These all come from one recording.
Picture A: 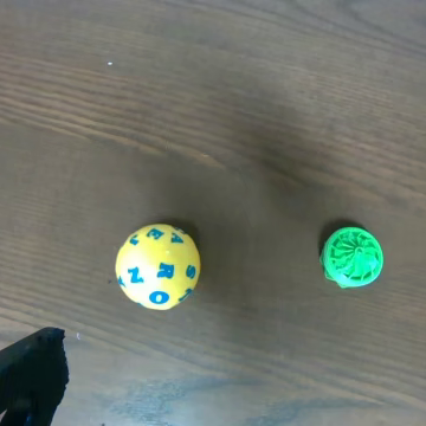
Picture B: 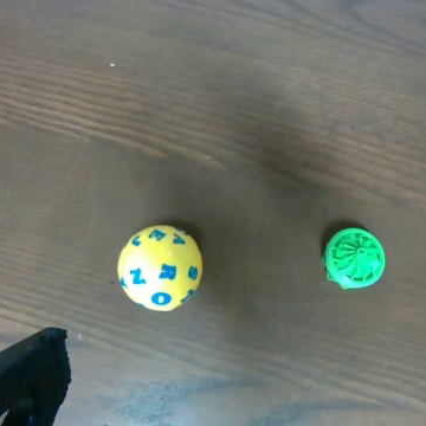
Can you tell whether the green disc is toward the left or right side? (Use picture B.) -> right
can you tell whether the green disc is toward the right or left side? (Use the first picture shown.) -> right
